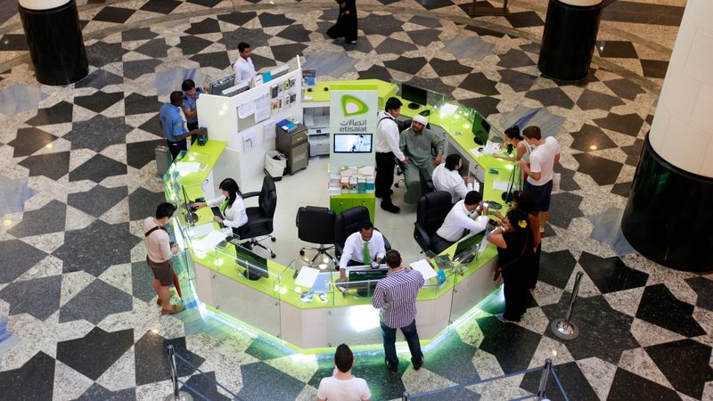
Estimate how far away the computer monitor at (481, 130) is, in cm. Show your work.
Edge pixels: (483, 116), (477, 144)
Actual size: about 33.5 cm
Apparent size = sqrt((483 - 477)^2 + (144 - 116)^2) = 29 px
Focal length: about 740 px
Distance = focal length * actual size / apparent size = 740 * 33.5 / 29 = 854.8 cm
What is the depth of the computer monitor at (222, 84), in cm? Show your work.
Edge pixels: (208, 91), (234, 82)
Actual size: about 32.6 cm
Apparent size = sqrt((234 - 208)^2 + (91 - 82)^2) = 28 px
Distance = focal length * actual size / apparent size = 740 * 32.6 / 28 = 861.6 cm
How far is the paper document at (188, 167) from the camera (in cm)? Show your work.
Edge pixels: (176, 166), (200, 167)
Actual size: about 26.7 cm
Apparent size = sqrt((200 - 176)^2 + (167 - 166)^2) = 24 px
Distance = focal length * actual size / apparent size = 740 * 26.7 / 24 = 823.2 cm
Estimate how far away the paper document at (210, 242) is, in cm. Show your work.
Edge pixels: (197, 250), (224, 232)
Actual size: about 30.8 cm
Apparent size = sqrt((224 - 197)^2 + (250 - 232)^2) = 32 px
Distance = focal length * actual size / apparent size = 740 * 30.8 / 32 = 712.2 cm
